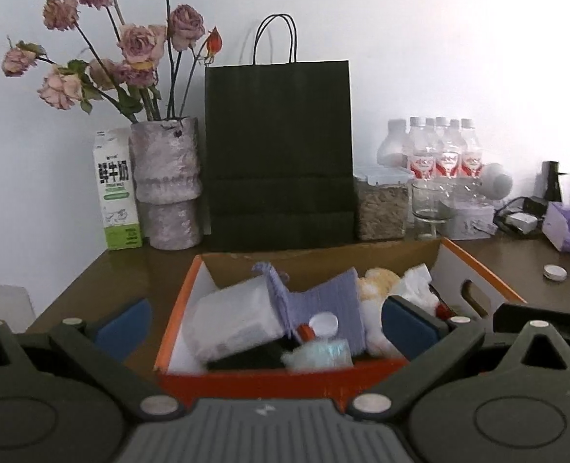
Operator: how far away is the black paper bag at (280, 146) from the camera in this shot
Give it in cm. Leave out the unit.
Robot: 61.0
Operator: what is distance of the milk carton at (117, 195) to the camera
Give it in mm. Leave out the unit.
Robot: 639
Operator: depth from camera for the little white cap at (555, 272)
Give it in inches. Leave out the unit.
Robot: 18.3
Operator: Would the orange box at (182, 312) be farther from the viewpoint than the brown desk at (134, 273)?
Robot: No.
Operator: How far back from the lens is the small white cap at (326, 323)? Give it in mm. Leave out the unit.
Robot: 354
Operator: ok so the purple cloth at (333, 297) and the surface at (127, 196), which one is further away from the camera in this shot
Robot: surface at (127, 196)
